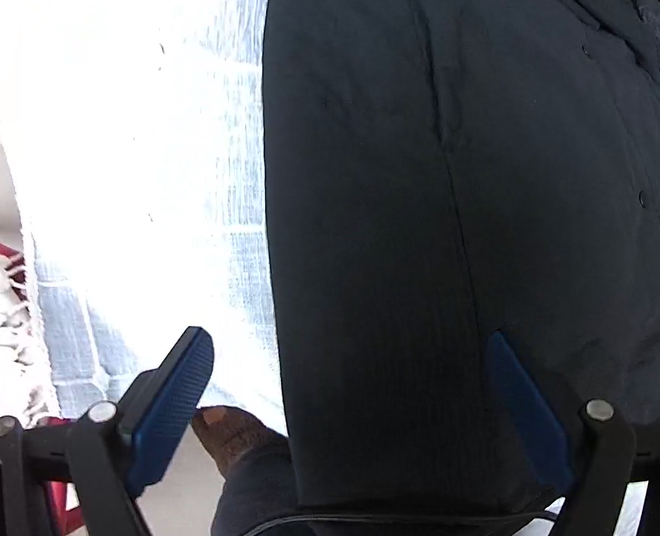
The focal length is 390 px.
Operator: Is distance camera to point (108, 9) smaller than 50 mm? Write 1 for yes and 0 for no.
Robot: 0
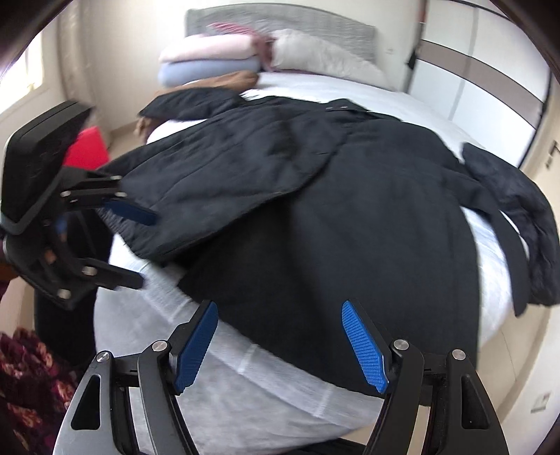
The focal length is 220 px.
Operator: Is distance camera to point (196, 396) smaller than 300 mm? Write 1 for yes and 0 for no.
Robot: 1
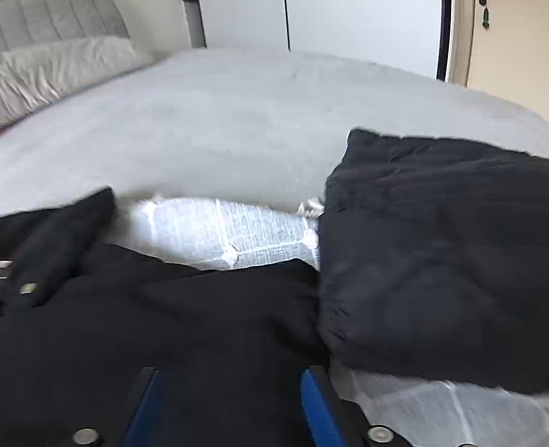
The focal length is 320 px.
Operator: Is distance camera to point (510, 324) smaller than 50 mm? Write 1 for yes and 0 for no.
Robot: 0
